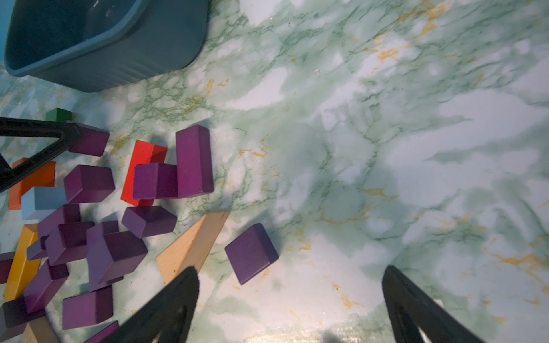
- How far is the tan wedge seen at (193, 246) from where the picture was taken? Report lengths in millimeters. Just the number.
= 145
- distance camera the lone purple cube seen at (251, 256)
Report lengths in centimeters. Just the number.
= 14.0
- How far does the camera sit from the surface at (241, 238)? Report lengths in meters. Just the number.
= 0.145
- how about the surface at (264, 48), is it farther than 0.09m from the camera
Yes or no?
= yes
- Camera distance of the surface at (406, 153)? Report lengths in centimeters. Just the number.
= 13.1
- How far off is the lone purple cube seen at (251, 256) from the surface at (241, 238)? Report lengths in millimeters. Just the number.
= 15
